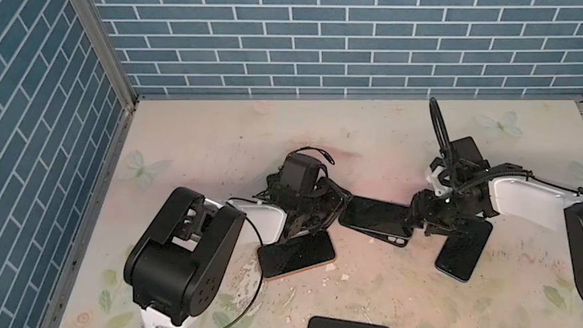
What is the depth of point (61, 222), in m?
0.979
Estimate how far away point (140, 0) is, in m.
1.050
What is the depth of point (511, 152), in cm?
115.9
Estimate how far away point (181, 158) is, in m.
1.112
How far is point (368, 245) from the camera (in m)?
0.975
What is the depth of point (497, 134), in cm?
117.7
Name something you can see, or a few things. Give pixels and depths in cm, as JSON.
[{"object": "blue-edged black phone", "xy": [457, 259], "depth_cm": 96.7}]
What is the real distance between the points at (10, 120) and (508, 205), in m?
0.819
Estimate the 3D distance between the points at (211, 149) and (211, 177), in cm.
7.8
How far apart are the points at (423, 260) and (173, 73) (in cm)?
74.9
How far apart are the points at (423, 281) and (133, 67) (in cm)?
85.1
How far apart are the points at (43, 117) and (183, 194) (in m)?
0.513
